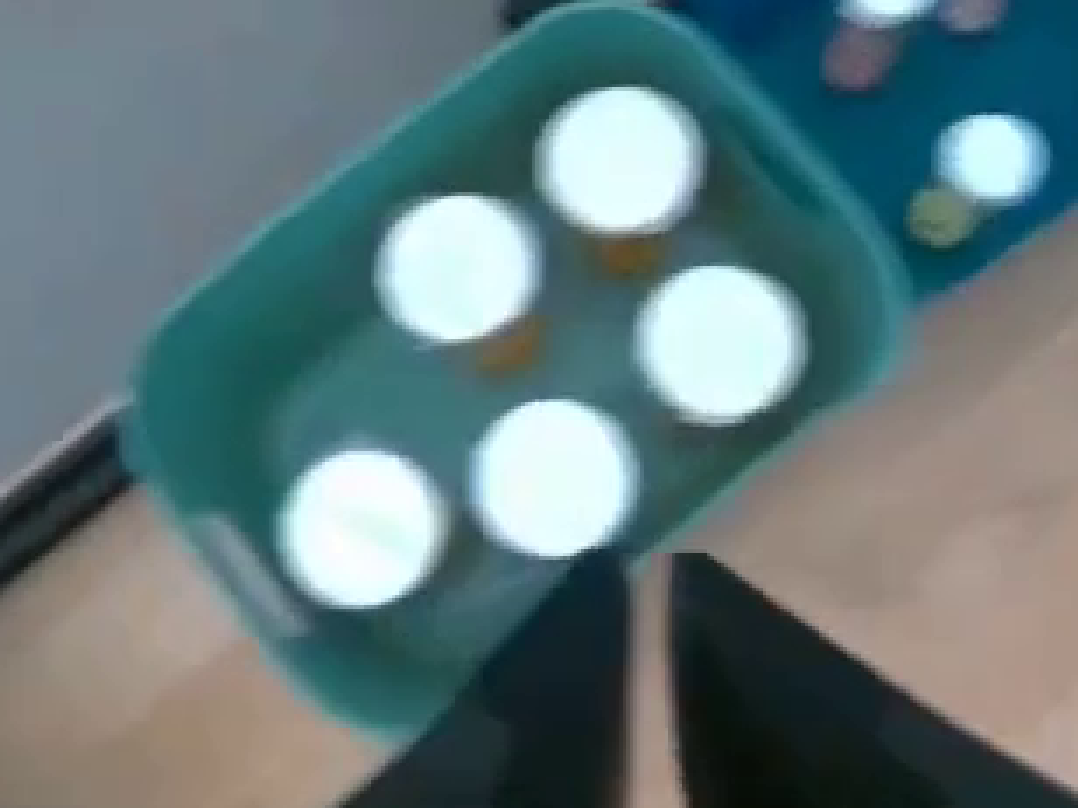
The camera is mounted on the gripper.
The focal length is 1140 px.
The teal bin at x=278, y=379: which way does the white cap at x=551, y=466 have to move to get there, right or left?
left
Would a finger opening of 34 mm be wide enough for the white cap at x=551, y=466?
no
